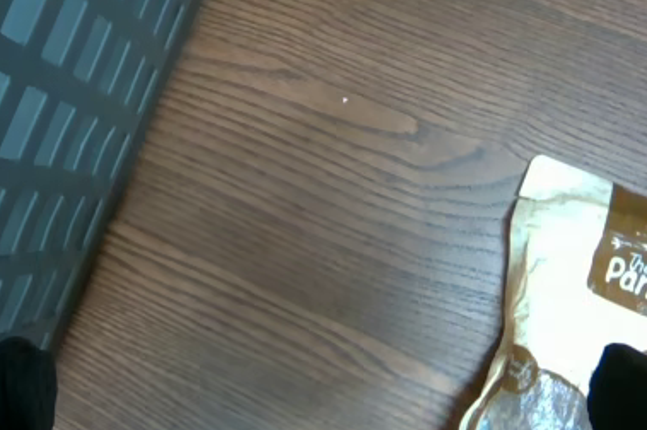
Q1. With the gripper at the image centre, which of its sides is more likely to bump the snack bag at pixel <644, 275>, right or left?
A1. Right

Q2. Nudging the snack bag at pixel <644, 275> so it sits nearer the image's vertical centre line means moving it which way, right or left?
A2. Left

